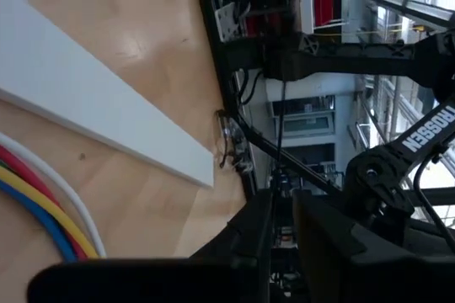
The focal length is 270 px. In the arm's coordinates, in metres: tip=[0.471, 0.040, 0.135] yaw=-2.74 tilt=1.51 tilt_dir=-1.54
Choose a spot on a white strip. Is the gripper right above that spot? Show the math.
White strip: at (48, 77)
Spot straight below the gripper: (5, 230)
Offset right in the image ≈ -0.041 m, after correcting for the viewing angle (in raw pixels, the point is right of the landing spot)
Offset up in the image ≈ 0.067 m
Image right, in the arm's axes = (cos(yaw), sin(yaw)) = (cos(-2.74), sin(-2.74)) = (-0.920, -0.391)
Image up, in the arm's axes = (-sin(yaw), cos(yaw)) = (0.391, -0.920)
Move = offset right * image right + offset up * image up = -0.041 * (-0.920, -0.391) + 0.067 * (0.391, -0.920) = (0.064, -0.046) m
Target = tip + move = (0.471, 0.040) + (0.064, -0.046) = (0.535, -0.006) m
Length of the move = sqrt(0.064^2 + (-0.046)^2) = 0.079 m
Lined up (within 0.02 m)? 0.079 >= 0.02, so no
